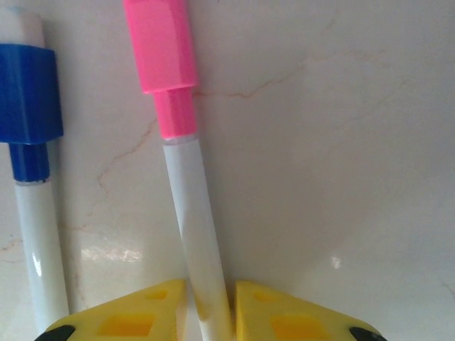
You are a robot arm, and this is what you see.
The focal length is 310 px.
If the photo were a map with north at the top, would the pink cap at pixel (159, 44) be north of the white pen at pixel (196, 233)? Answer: yes
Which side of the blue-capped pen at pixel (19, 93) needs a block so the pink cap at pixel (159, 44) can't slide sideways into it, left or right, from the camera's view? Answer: right
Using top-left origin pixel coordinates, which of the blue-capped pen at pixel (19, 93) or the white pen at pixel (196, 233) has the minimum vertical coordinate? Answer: the blue-capped pen
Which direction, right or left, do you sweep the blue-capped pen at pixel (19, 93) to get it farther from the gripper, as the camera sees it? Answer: left
